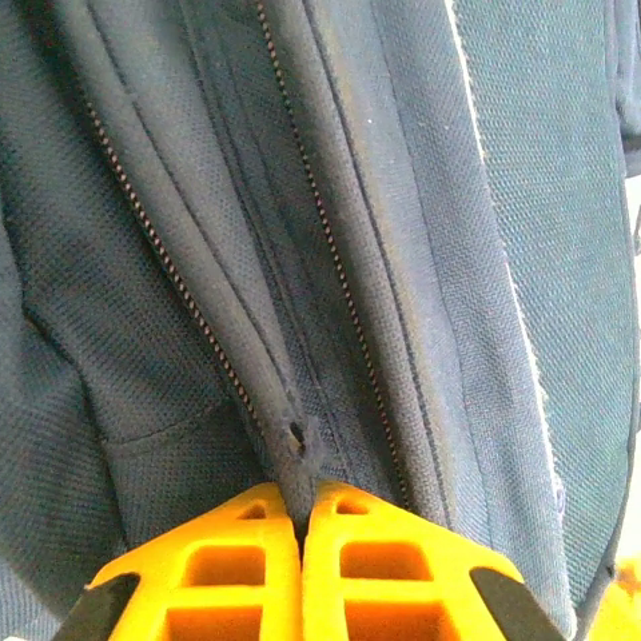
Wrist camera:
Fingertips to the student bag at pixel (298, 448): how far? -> 21 millimetres.
